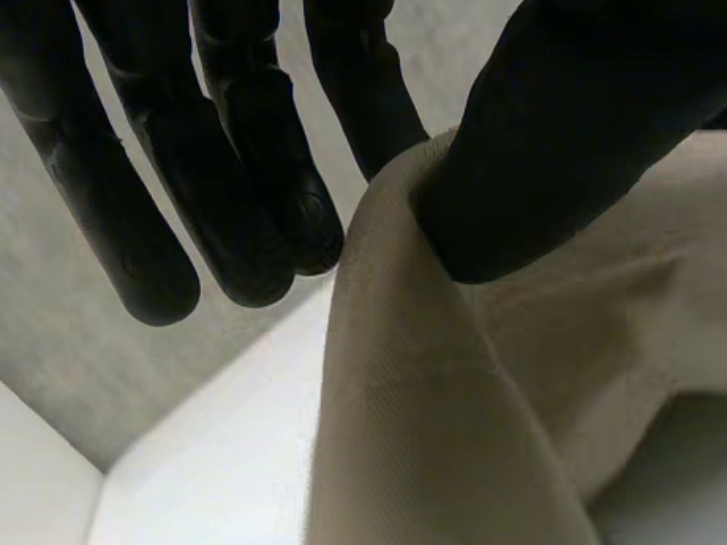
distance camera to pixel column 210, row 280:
79.6 centimeters
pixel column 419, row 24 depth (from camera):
80.9 centimeters
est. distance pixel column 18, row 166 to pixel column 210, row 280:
26.4 centimeters
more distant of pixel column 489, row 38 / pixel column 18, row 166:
pixel column 489, row 38
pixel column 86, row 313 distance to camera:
76.6 centimeters
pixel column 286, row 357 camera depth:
73.2 centimeters
